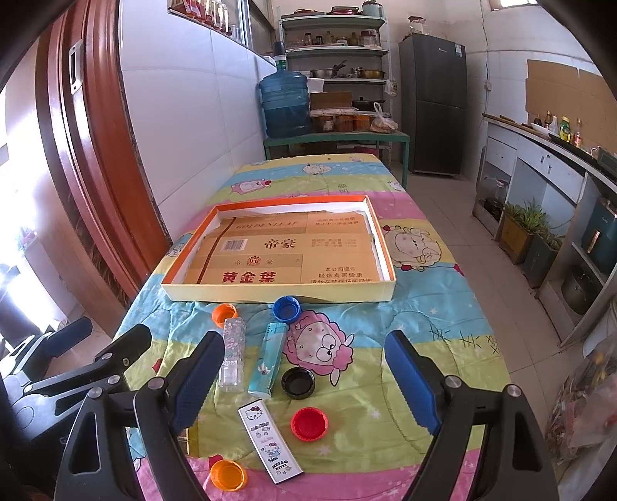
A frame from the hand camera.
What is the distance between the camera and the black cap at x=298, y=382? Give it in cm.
20.4 cm
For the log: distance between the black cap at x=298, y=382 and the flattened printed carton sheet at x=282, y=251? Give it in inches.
7.9 in
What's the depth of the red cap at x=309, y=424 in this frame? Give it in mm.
170 mm
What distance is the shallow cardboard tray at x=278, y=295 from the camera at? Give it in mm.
270 mm
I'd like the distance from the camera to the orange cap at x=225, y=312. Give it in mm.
273 mm
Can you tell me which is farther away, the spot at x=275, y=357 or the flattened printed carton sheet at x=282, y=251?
the flattened printed carton sheet at x=282, y=251
